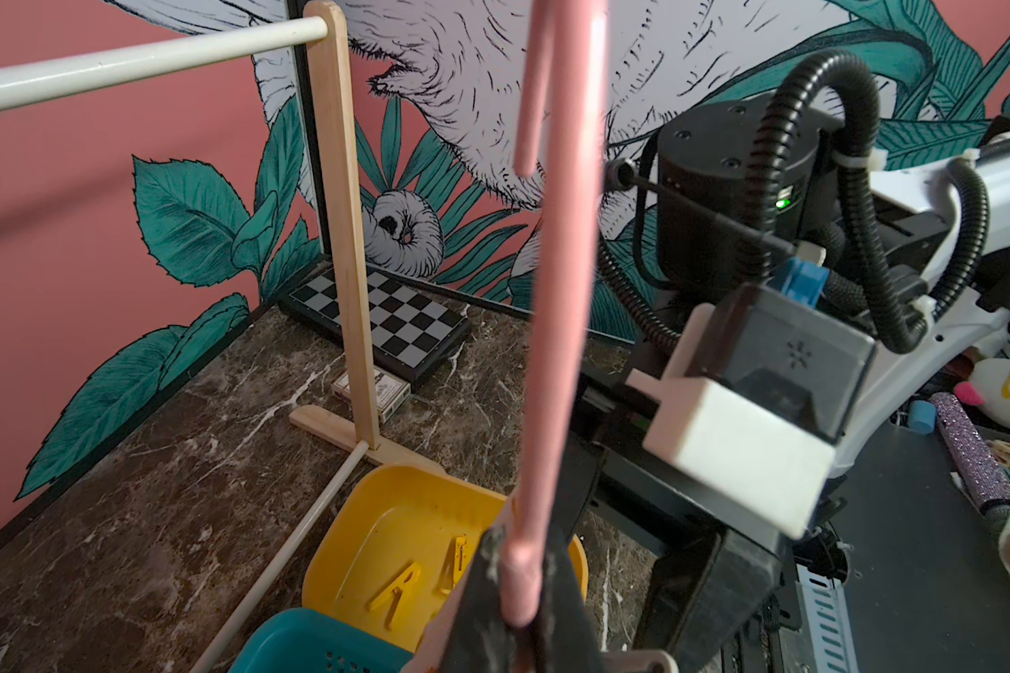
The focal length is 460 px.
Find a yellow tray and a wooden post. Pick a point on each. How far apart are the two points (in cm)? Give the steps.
Yellow tray: pixel (410, 513), depth ≈ 51.5 cm
Wooden post: pixel (329, 51), depth ≈ 31.6 cm
Difference in the image plane ≈ 39.1 cm
Depth difference = 51.5 − 31.6 = 19.9 cm
Total distance = √(difference in the image plane² + depth difference²) = √(39.1² + 19.9²) = 43.9 cm
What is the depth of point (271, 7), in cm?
67.3
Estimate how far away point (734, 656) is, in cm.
44.7
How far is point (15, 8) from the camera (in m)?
0.42
